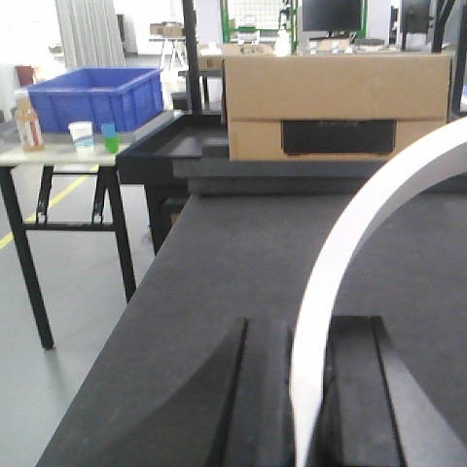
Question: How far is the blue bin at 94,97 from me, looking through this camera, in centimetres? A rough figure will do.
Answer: Depth: 155 cm.

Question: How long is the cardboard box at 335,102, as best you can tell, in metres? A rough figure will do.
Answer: Estimated 0.45 m.

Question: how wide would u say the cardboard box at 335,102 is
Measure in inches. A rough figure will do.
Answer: The cardboard box at 335,102: about 8 in.

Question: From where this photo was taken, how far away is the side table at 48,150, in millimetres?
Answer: About 1532 mm.

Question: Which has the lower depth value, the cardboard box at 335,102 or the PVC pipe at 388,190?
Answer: The PVC pipe is the nearer one.

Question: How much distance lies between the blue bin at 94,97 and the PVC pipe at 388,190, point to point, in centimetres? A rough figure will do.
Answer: About 162 cm, straight-line.

